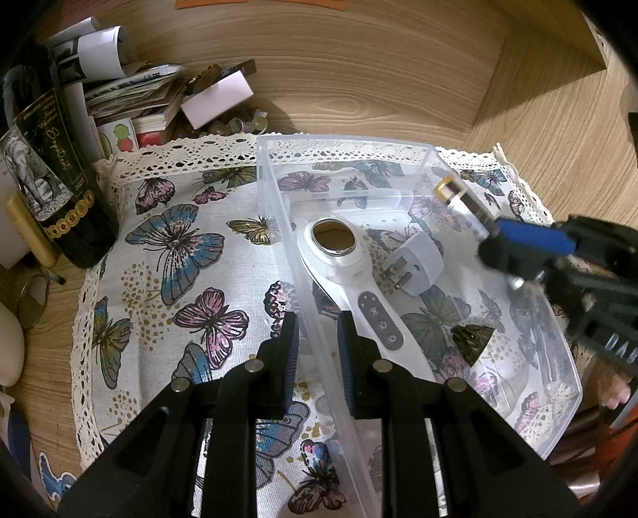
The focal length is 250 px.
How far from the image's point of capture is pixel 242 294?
0.163m

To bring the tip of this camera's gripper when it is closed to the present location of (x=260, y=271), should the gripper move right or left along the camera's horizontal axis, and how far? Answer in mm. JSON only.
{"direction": "left", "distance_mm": 44}

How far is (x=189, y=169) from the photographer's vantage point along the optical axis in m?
0.204

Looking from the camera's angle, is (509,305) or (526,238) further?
(509,305)

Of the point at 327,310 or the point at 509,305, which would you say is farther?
the point at 509,305

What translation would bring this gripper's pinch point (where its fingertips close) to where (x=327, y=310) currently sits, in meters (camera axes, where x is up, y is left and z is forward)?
(-0.001, -0.006, 0.033)

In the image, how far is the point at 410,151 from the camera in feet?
0.639

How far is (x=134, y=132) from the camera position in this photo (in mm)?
152

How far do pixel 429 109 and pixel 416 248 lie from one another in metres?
0.334

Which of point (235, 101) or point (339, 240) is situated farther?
point (235, 101)

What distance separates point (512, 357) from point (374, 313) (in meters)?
0.152

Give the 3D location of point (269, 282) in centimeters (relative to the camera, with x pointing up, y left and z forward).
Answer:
(-1.7, 3.6, 17.3)

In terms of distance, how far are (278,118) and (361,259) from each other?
0.846ft

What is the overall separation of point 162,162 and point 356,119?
0.283m

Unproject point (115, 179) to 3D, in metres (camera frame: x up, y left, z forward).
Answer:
(0.078, 0.202, 0.170)

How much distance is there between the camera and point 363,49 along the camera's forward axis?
0.788 ft

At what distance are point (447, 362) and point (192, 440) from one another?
0.565 ft

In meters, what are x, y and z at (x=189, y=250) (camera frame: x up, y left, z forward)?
(0.006, 0.103, 0.175)

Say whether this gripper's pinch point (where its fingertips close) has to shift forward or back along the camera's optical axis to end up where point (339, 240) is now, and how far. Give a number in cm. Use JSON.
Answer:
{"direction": "forward", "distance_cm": 2.9}

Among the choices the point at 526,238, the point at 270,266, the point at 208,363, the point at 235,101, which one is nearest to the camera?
the point at 526,238

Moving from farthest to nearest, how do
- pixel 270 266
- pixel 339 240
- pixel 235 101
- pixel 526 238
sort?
pixel 235 101 → pixel 270 266 → pixel 339 240 → pixel 526 238

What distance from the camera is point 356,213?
232 mm

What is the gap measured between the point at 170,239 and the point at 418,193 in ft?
0.811

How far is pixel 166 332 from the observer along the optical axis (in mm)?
136

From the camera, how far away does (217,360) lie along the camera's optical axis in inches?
5.20

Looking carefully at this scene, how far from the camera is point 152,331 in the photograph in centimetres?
13.3

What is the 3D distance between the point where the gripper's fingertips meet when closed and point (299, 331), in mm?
28
